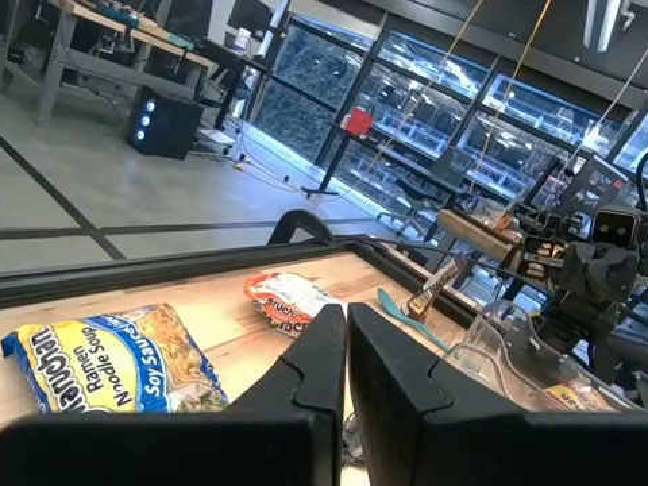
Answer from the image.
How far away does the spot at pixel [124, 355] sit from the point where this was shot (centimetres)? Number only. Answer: 26.2
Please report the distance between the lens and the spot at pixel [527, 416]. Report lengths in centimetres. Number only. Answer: 3.6
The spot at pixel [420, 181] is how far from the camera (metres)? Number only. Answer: 3.785
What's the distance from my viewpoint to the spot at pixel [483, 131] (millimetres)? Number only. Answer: 3717
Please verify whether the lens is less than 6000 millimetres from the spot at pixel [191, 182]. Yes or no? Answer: Yes
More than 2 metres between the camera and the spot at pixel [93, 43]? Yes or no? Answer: Yes
